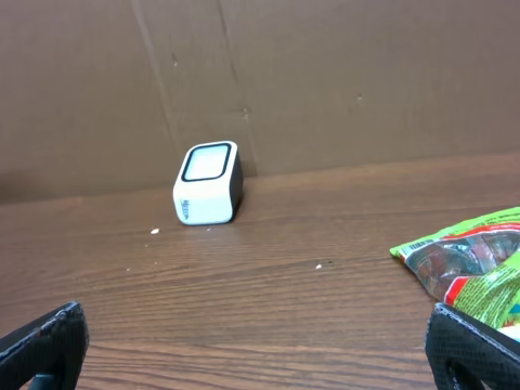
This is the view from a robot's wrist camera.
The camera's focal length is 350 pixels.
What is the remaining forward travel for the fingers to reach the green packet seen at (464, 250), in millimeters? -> 205 mm.
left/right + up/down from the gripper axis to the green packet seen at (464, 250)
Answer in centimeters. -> Right 19.5 cm, down 11.3 cm.
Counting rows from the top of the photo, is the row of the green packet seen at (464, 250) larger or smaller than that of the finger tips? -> Smaller.
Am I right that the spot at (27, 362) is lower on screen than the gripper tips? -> Yes.
